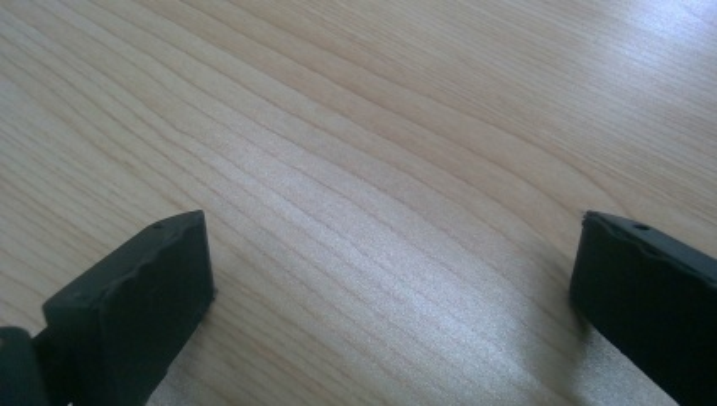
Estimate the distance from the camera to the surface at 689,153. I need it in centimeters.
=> 11.6
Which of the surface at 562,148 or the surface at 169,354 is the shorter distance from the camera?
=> surface at 169,354
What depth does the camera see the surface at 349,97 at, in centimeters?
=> 12.6
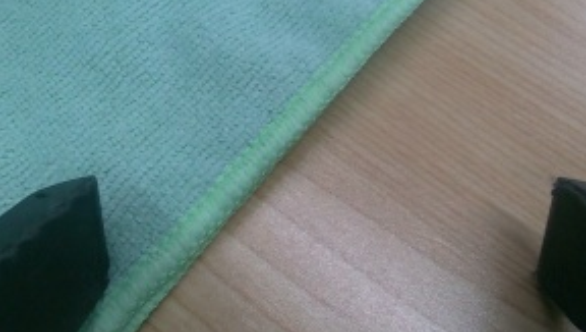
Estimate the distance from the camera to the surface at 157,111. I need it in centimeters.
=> 9.7
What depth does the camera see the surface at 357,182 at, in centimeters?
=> 10.6
